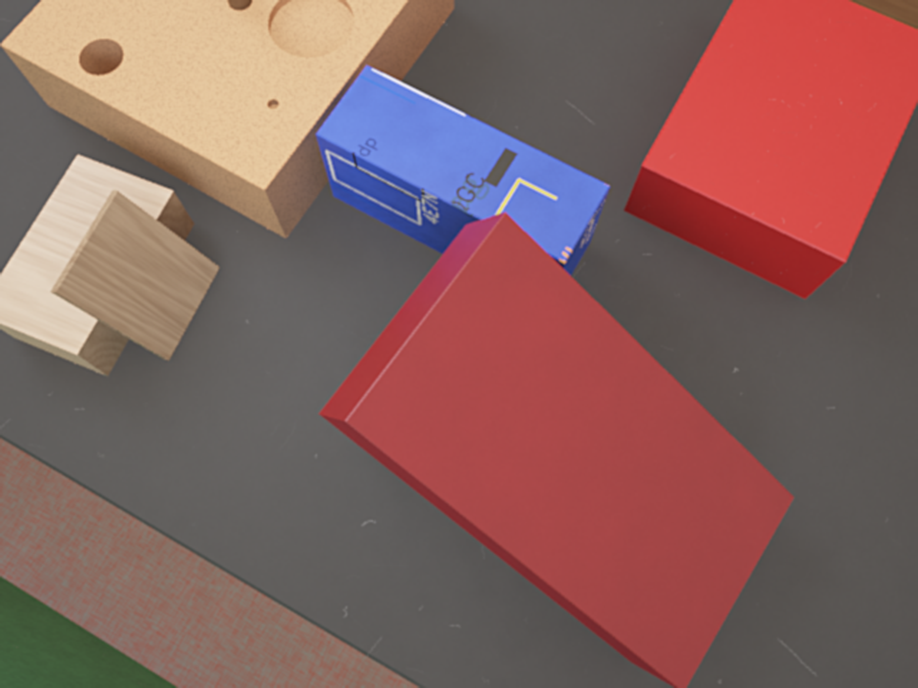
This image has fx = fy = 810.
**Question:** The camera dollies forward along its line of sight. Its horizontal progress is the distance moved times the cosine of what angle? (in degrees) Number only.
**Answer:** 71

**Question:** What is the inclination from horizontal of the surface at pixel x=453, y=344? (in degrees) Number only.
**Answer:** 30

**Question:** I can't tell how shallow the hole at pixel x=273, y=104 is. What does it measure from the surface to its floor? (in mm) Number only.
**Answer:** 5

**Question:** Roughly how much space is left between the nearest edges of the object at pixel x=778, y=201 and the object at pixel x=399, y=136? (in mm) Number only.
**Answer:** 33

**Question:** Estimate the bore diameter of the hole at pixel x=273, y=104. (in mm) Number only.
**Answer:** 7

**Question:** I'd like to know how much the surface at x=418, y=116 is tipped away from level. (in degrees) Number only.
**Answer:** 0

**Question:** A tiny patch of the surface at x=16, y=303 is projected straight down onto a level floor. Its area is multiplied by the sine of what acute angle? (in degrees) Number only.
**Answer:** 90

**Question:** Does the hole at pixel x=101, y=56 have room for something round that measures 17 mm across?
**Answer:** yes

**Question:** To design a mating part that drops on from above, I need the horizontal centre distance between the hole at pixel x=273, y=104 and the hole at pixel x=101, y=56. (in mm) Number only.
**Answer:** 114

